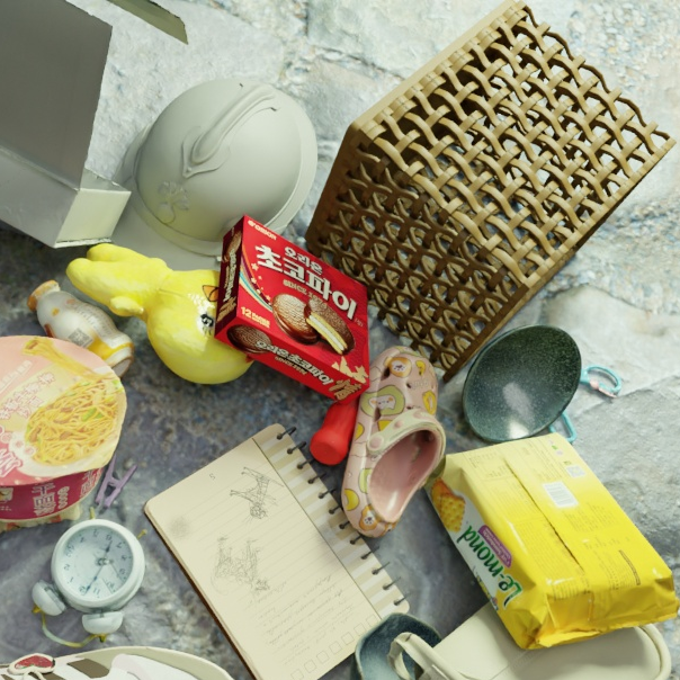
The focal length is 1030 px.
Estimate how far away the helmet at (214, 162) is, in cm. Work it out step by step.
Opposite edges: (117, 175), (314, 175)
True size ≈ 19.9 cm
Apparent size = 314 - 117 = 197 px
Distance from the camera = focal length × true size / apparent size = 1030 × 19.9 / 197 = 104.0 cm
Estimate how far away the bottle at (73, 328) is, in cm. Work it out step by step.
Opposite edges: (28, 296), (133, 360)
True size ≈ 11.6 cm
Apparent size = √((133 - 28)² + (360 - 296)²) = 123 px
Distance from the camera = focal length × true size / apparent size = 1030 × 11.6 / 123 = 97.1 cm
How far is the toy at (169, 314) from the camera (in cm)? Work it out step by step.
Opposite edges: (94, 245), (242, 375)
True size ≈ 18.7 cm
Apparent size = √((242 - 94)² + (375 - 245)²) = 197 px
Distance from the camera = focal length × true size / apparent size = 1030 × 18.7 / 197 = 97.8 cm
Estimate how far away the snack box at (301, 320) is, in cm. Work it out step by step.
Opposite edges: (218, 273), (369, 364)
True size ≈ 16.8 cm
Apparent size = √((369 - 218)² + (364 - 273)²) = 176 px
Distance from the camera = focal length × true size / apparent size = 1030 × 16.8 / 176 = 98.3 cm
